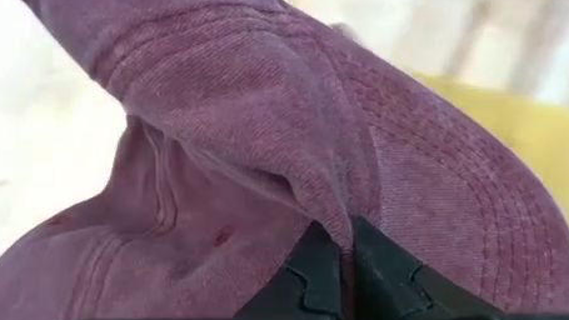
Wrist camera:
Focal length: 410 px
Question: Depth of pixel <428, 39> minus depth of the maroon cap at <305, 126> (centimetres)? Leave out the unit.
Answer: 22.2

Question: Depth of pixel <89, 89> minus depth of pixel <459, 250> (centimetres)? Leave out the unit.
Answer: 23.7

Question: Pixel <293, 61> closer than 20 cm to the lens?
Answer: yep

Question: How far off is pixel <289, 85> from whoever took this picture (centimetres)? Leave out the unit.
Answer: 11.8

Question: Camera-to-pixel <304, 105> range (centimetres)? Leave out the unit.
Answer: 11.6

Question: What's the length of the vector from pixel <378, 196> to pixel <289, 85> (centimetres)? Leave out the unit.
Answer: 4.6

